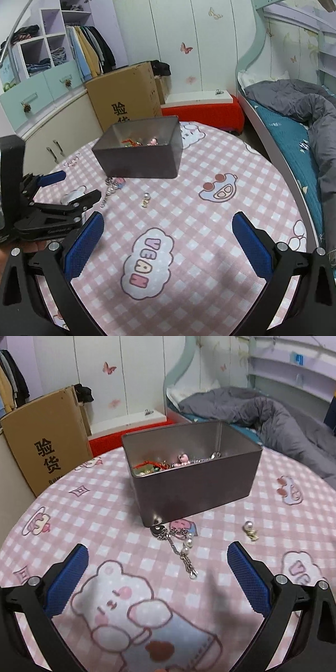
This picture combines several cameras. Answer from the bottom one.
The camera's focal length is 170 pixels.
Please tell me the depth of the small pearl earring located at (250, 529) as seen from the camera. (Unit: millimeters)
169 millimeters from the camera.
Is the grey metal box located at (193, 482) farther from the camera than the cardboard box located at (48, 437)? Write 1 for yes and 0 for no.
0
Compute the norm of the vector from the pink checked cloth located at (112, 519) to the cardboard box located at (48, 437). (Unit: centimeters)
Roughly 85.6 centimeters.
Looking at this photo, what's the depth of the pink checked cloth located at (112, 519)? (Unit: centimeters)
I'd estimate 19.2 centimeters.
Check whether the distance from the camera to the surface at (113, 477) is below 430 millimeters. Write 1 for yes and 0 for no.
1
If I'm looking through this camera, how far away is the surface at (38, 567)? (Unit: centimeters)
The camera is 14.4 centimeters from the surface at (38, 567).
